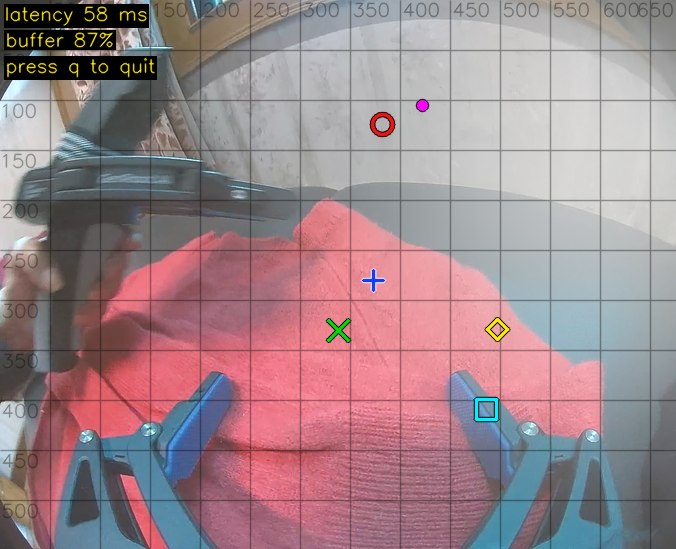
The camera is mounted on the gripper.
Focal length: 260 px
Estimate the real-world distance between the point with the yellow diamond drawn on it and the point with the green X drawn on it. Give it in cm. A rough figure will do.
9
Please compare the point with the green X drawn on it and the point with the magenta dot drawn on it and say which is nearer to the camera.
point with the green X drawn on it
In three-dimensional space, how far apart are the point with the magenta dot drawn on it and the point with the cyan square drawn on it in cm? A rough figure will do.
47
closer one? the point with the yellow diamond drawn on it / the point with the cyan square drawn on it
point with the cyan square drawn on it
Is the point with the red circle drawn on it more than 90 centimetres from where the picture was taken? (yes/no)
no
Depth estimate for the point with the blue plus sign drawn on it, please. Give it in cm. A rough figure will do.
16
